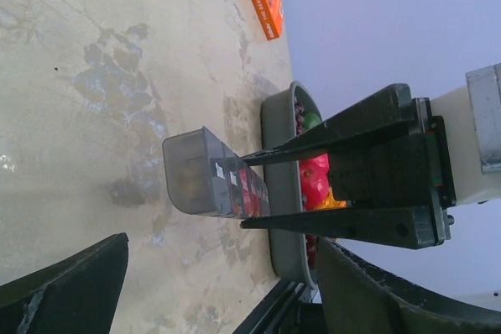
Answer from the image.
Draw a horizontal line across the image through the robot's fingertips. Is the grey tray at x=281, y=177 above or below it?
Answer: Above
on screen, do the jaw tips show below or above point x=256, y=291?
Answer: Above
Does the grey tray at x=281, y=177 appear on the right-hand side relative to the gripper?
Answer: Yes
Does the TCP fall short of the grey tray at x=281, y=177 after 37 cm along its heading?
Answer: No
